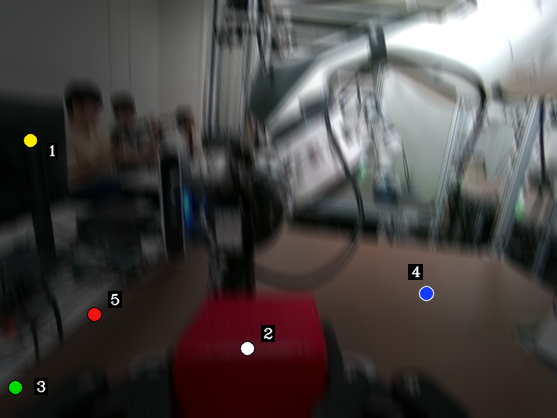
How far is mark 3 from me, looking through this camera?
20.2 inches
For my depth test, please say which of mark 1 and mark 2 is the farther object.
mark 1
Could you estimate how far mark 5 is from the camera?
28.0 inches
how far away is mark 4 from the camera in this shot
37.8 inches
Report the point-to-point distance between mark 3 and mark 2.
23.9 inches
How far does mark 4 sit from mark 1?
45.1 inches
